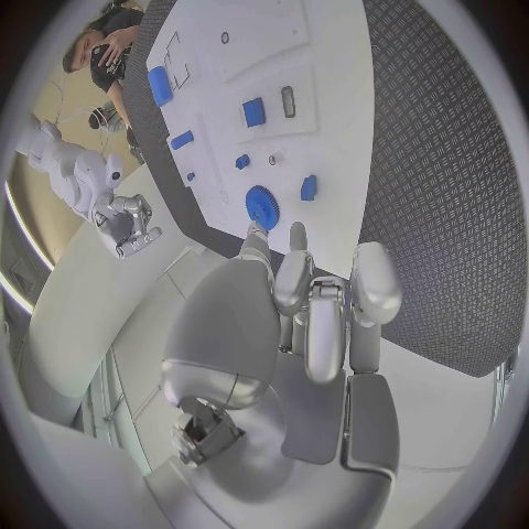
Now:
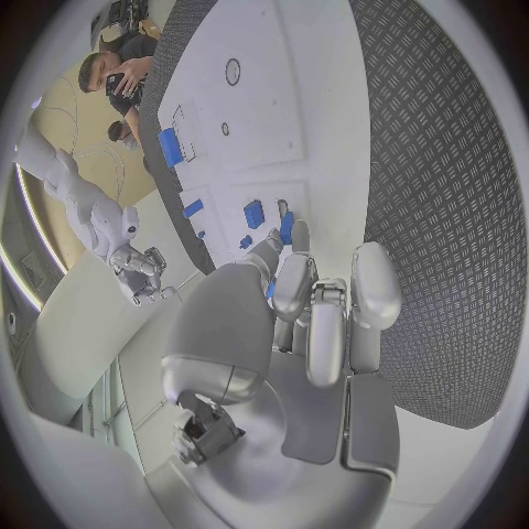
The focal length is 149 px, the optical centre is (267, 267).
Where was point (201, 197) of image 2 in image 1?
[191, 128]
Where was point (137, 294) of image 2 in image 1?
[120, 244]
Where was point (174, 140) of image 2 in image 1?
[165, 78]
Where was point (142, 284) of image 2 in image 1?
[126, 234]
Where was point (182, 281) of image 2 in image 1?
[173, 259]
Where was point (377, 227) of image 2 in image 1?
[386, 105]
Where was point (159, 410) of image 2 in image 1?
[157, 394]
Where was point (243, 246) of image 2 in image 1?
[239, 167]
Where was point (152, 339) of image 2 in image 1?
[146, 323]
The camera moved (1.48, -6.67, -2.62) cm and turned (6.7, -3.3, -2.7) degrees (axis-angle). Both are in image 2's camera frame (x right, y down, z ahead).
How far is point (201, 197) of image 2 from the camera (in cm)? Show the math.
Same point in image 1: (191, 128)
Lens distortion: too large to triangulate
Estimated depth ≈ 24.5 cm
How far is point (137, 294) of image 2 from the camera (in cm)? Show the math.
Same point in image 1: (120, 244)
Lens distortion: too large to triangulate
Estimated depth ≈ 24.2 cm
